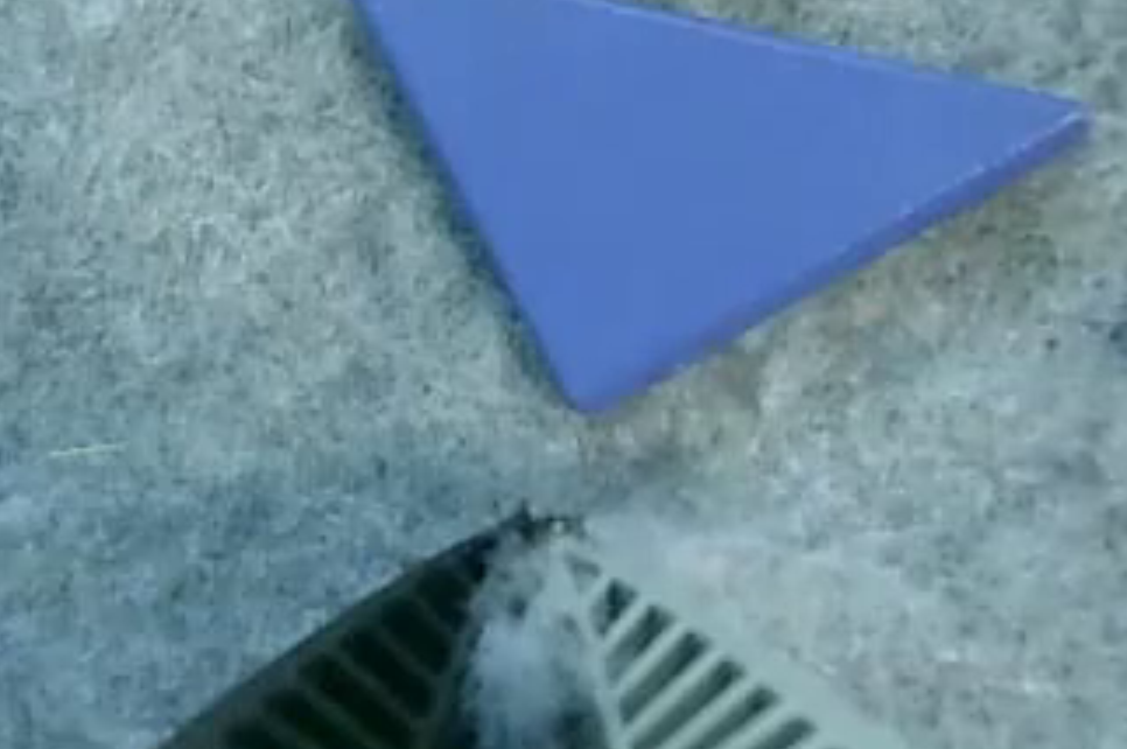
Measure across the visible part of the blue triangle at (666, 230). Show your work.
Physical span ≈ 3.1 cm
Edge pixels: (630, 394), (713, 21)
Span in pixels = √((713 - 630)² + (394 - 21)²) = 382 px
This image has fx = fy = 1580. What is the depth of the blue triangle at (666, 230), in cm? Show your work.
Distance from the camera = focal length × physical span / span in pixels = 1580 × 3.1 / 382 = 12.8 cm
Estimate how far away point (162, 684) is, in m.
0.140
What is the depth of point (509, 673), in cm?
11.5
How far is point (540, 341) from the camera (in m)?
0.129
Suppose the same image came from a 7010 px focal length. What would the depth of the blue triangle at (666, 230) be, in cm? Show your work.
Distance from the camera = focal length × physical span / span in pixels = 7010 × 3.1 / 382 = 56.9 cm
